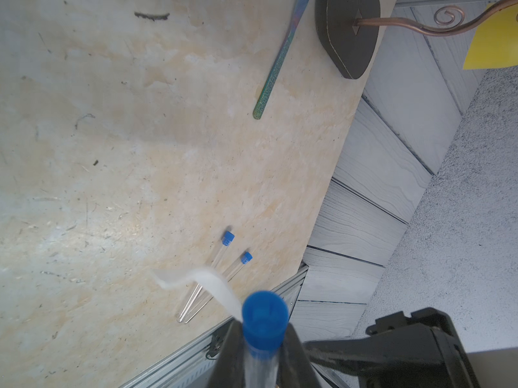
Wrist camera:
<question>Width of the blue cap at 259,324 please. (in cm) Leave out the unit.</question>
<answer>1.5</answer>
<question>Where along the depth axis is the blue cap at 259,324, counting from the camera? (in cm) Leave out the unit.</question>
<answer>7.0</answer>
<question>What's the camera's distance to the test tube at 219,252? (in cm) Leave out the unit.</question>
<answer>37.0</answer>
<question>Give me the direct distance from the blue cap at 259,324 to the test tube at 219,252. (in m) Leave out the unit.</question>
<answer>0.309</answer>
